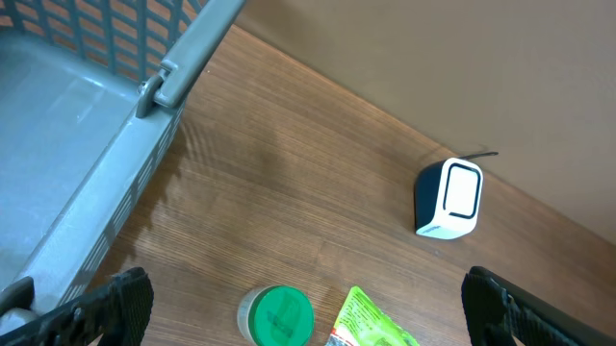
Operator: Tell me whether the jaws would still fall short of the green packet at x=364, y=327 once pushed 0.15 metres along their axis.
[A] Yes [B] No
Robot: A
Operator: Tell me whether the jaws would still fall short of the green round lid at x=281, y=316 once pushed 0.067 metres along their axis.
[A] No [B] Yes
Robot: B
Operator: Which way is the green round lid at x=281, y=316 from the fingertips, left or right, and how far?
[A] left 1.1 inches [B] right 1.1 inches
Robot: A
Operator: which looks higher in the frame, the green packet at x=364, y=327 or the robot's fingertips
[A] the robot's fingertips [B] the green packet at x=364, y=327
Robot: A
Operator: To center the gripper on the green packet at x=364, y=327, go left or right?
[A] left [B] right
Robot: B
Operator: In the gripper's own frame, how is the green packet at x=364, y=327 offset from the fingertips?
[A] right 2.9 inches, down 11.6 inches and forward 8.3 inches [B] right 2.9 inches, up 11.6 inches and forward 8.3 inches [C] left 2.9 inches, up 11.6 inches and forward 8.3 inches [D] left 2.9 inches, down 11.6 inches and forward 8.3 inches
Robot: A
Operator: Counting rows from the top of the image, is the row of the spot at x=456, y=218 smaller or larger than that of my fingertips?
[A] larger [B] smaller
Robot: B
